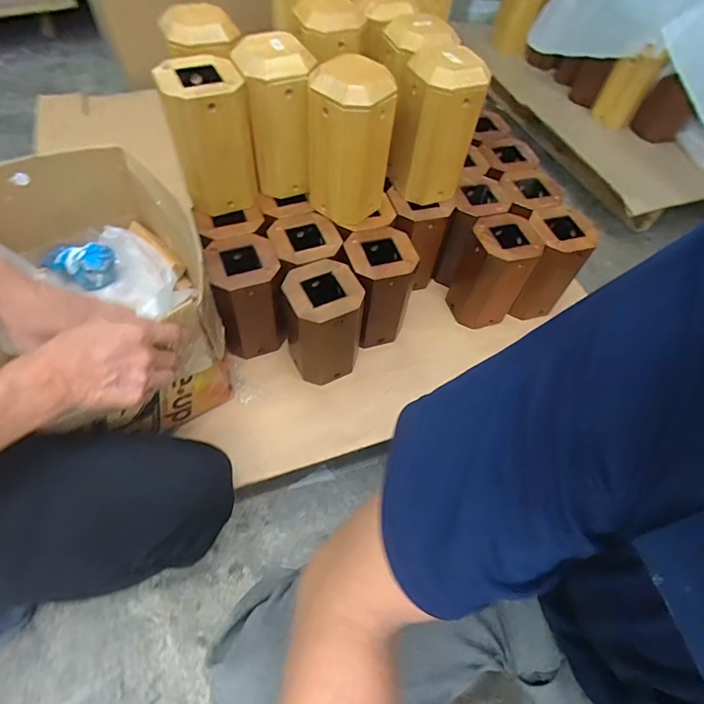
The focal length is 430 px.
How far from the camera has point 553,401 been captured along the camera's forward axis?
0.180 m

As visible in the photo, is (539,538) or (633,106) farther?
(633,106)

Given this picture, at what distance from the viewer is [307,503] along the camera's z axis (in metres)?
0.698

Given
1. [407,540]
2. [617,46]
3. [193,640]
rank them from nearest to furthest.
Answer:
[407,540], [193,640], [617,46]

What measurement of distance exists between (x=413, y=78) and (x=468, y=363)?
0.434 m

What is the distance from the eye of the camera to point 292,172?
25.32 inches

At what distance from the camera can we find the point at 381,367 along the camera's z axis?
0.712 metres

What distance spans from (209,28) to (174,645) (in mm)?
834

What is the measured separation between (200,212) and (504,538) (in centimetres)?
61.4

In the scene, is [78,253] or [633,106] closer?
[78,253]

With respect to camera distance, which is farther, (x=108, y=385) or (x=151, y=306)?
(x=151, y=306)

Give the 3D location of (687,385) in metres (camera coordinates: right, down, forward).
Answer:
(0.119, 0.012, 0.153)

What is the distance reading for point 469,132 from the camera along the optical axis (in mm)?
600

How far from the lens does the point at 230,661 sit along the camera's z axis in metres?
0.286

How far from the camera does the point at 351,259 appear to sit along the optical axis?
2.006 ft

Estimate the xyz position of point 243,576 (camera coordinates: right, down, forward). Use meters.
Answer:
(-0.160, 0.331, 0.635)

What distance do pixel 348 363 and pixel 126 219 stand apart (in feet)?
1.481

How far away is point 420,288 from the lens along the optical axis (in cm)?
81.4

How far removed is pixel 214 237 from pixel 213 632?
0.556 meters

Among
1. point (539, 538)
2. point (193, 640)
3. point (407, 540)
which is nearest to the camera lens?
point (539, 538)

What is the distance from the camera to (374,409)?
26.66 inches

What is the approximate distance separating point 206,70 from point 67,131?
0.722m

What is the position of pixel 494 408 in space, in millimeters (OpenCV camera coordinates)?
(70, 28, 212)
